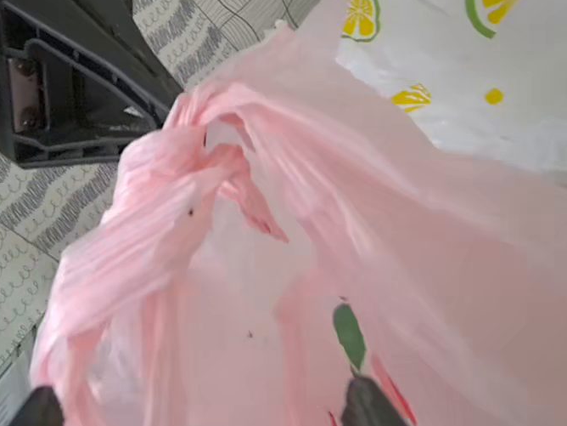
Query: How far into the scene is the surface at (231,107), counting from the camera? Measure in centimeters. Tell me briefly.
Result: Somewhere near 15.0 cm.
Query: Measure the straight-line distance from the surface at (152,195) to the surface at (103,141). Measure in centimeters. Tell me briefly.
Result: Best guess: 5.9 cm.
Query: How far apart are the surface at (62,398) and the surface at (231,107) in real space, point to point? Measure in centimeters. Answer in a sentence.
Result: It's about 7.7 cm.
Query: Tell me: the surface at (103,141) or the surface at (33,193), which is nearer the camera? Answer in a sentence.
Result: It's the surface at (103,141).
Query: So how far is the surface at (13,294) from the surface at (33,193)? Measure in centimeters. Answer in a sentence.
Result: I get 13.1 cm.
